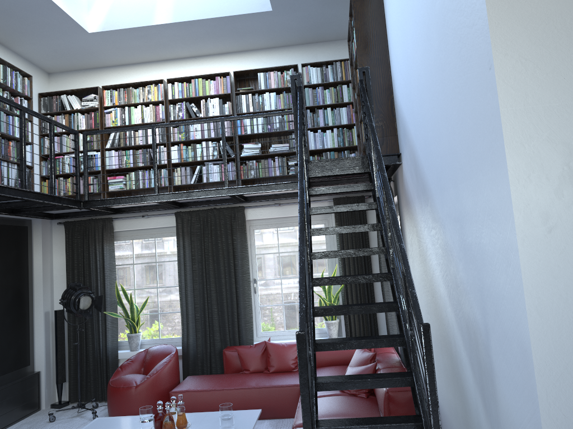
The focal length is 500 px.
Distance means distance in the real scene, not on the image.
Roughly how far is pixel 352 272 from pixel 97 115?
3959mm

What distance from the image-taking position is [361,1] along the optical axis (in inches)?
183

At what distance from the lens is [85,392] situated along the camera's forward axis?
6.40 meters

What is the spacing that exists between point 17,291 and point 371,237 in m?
4.48

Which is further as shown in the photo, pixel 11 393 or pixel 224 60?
pixel 224 60

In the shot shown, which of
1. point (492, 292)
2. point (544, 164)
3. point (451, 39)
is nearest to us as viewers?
point (544, 164)

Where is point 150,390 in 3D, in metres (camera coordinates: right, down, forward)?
(-1.51, 2.19, 5.52)

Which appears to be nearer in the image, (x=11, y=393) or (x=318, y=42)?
(x=11, y=393)

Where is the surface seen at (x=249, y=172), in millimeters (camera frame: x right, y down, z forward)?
(-478, -287, 6363)

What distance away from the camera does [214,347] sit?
629cm

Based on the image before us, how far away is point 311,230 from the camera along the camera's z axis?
3700mm

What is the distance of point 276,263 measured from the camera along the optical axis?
6.61 metres

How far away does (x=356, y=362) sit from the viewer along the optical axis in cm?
503

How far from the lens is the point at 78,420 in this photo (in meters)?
5.71

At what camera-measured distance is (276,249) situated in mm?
6629

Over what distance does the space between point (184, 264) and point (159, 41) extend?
9.48 feet

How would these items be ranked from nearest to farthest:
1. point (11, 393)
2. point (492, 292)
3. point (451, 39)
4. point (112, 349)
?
1. point (492, 292)
2. point (451, 39)
3. point (11, 393)
4. point (112, 349)

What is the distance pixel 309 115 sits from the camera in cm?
637

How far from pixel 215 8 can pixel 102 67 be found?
2149mm

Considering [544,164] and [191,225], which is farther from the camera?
[191,225]

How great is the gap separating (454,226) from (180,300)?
4590mm

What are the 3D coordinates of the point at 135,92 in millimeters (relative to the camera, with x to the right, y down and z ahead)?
(-2021, -1372, 6643)

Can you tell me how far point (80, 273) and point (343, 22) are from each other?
474 cm
